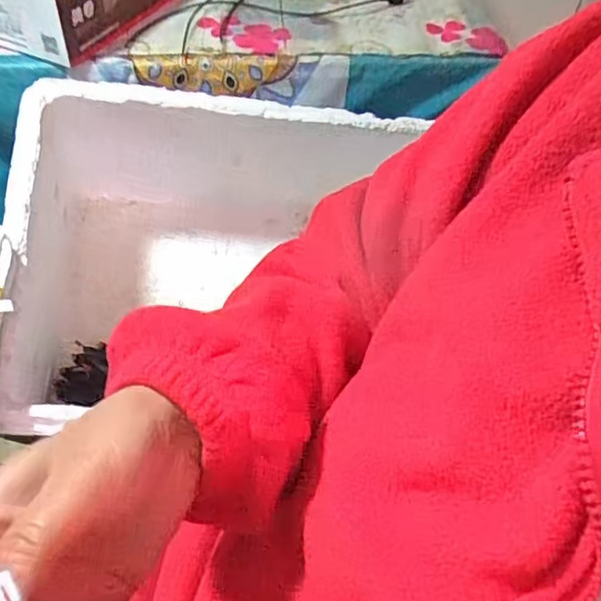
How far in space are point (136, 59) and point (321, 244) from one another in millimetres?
425

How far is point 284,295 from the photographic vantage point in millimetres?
355

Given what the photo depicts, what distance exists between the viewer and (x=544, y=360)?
21.5 centimetres

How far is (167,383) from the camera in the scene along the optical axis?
0.271 meters

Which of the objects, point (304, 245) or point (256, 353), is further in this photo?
point (304, 245)

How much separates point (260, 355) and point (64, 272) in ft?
1.711

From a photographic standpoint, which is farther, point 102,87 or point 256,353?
point 102,87

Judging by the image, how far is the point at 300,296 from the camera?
1.161ft

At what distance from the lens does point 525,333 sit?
0.224m

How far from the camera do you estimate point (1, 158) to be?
732mm

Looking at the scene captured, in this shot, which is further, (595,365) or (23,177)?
(23,177)

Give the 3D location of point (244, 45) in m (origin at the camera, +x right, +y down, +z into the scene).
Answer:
(-0.067, -0.299, 0.704)

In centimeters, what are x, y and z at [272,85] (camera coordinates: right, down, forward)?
(-3.4, -25.4, 71.2)

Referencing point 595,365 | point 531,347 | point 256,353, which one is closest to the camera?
point 595,365

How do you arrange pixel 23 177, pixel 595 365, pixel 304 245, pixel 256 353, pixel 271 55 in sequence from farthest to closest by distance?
pixel 271 55 > pixel 23 177 > pixel 304 245 > pixel 256 353 > pixel 595 365

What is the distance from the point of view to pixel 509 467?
8.50 inches

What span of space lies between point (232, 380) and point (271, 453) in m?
0.040

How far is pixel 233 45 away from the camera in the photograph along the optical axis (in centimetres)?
69.7

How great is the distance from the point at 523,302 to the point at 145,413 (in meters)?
0.159

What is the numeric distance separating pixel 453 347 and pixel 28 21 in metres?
0.597

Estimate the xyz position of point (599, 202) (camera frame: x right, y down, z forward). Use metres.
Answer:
(0.099, -0.033, 0.205)

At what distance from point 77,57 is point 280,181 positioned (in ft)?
0.867

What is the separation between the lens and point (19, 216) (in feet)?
1.738
